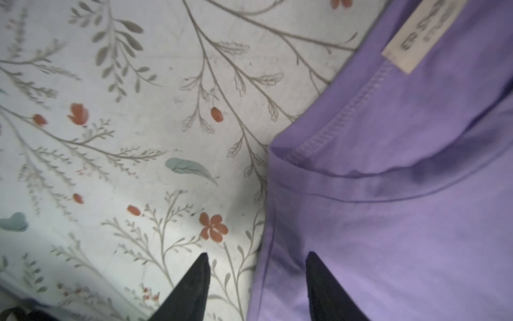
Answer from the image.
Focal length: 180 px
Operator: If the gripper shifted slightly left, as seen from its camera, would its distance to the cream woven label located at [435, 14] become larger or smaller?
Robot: Larger
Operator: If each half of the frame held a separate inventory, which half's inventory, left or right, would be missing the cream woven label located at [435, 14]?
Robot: Left
